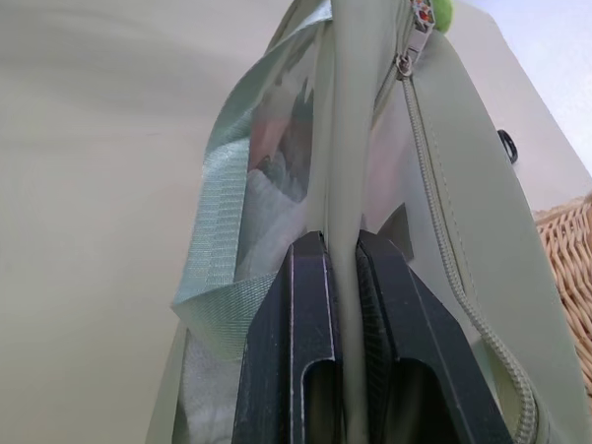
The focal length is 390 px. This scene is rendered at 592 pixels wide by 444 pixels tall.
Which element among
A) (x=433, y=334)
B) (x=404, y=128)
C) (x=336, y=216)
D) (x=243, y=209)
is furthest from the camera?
(x=243, y=209)

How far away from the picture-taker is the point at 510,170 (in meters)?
0.119

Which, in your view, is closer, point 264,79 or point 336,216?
point 336,216

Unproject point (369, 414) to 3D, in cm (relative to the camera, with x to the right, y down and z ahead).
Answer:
(1.3, 3.4, 6.7)

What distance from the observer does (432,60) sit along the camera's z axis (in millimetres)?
132

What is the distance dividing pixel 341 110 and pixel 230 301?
0.194 feet

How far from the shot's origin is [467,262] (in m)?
0.099

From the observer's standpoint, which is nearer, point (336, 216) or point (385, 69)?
point (336, 216)

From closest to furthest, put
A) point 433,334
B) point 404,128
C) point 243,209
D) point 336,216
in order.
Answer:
point 433,334 → point 336,216 → point 404,128 → point 243,209

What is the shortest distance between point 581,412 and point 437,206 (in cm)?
5.6

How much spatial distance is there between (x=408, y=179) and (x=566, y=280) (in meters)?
0.241

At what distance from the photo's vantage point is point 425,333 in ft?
0.201

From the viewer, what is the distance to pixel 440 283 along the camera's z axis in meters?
0.096

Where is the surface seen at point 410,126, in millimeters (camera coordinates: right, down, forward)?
(36, -30, 122)

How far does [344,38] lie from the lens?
0.350ft

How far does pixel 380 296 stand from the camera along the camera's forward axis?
6.7 cm

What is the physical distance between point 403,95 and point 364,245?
0.069 metres

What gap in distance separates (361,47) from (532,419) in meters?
0.099

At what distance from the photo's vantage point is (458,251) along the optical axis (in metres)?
0.101

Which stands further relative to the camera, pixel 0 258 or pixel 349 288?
pixel 0 258

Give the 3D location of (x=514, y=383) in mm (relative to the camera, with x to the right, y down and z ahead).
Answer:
(45, 33, 80)

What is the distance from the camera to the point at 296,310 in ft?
0.212

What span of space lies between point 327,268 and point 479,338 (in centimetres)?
4.1
